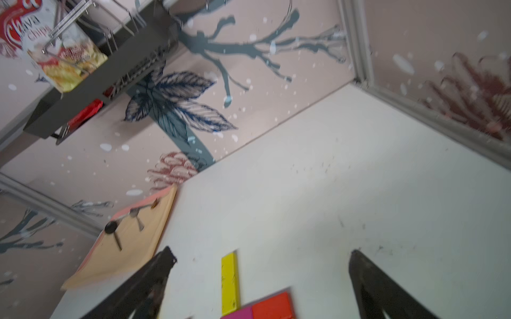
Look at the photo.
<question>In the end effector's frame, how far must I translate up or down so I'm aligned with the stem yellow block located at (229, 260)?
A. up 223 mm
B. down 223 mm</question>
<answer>B</answer>
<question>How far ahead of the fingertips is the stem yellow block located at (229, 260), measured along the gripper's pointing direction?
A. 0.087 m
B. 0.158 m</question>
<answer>B</answer>
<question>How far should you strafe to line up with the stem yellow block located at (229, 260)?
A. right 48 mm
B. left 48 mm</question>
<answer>B</answer>
